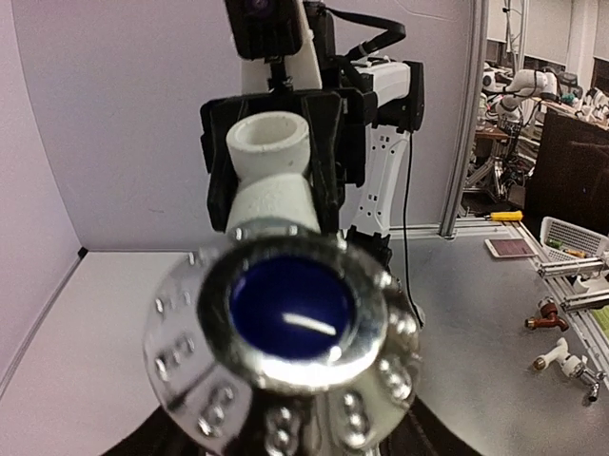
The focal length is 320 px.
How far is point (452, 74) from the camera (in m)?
0.588
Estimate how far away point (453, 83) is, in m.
0.598
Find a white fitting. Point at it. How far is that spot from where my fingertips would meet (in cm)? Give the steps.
Where the fingertips would meet: at (297, 385), depth ≈ 9.4 cm
White fitting: at (254, 152), depth ≈ 11.9 cm
Forward = object depth - fingertip depth = 11.9 - 9.4 = 2.5 cm
Right of the fingertips ≈ -1.6 cm
Down from the fingertips ≈ -7.8 cm
Distance = √(forward² + right² + down²) = √(2.5² + (-1.6)² + (-7.8)²) = 8.3 cm
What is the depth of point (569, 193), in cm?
112.8
